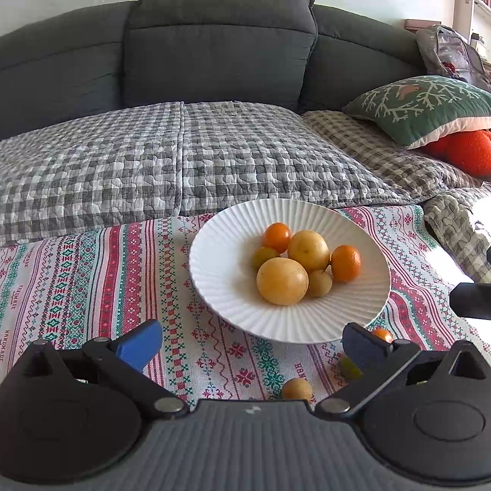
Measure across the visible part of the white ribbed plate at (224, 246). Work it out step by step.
Physical span ≈ 20.4 cm
Edge pixels: (191, 246), (388, 296)
Span in pixels = √((388 - 191)² + (296 - 246)²) = 203 px
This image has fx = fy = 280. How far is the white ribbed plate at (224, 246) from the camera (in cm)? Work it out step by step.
Depth = focal length · physical span / span in pixels = 280 · 20.4 / 203 = 28.1 cm
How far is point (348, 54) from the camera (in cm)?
71.0
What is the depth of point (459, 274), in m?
0.33
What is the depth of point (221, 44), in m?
0.64
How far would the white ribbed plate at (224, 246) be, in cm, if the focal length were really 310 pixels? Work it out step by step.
Depth = focal length · physical span / span in pixels = 310 · 20.4 / 203 = 31.2 cm
